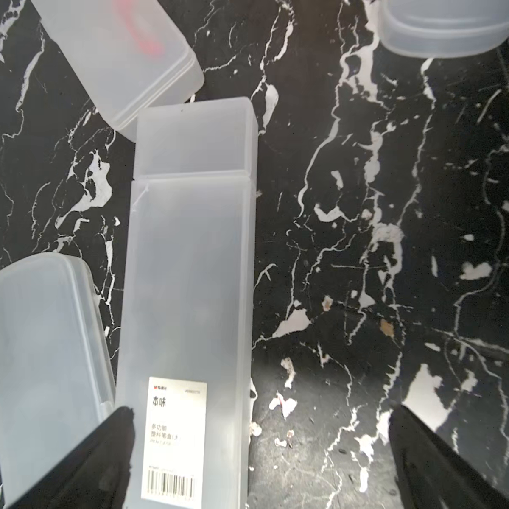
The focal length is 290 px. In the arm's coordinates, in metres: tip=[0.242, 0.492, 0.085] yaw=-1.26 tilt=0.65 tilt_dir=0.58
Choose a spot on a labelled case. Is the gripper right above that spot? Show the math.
Labelled case: pixel (190, 286)
Going straight down, the gripper lands at: (287, 375)
Gap right in the picture ≈ -0.048 m
Gap up in the picture ≈ 0.044 m
Picture right, in the arm's axes = (cos(yaw), sin(yaw)) = (cos(-1.26), sin(-1.26)) = (0.306, -0.952)
Picture up, in the arm's axes = (-sin(yaw), cos(yaw)) = (0.952, 0.306)
Move = gap right · picture right + gap up · picture up = -0.048 · (0.306, -0.952) + 0.044 · (0.952, 0.306) = (0.027, 0.059) m
New position = tip + move = (0.242, 0.492) + (0.027, 0.059) = (0.269, 0.551) m
Length of the move = √(0.027² + 0.059²) = 0.065 m
Lined up (within 0.02 m)? 0.065 ≥ 0.02, so no
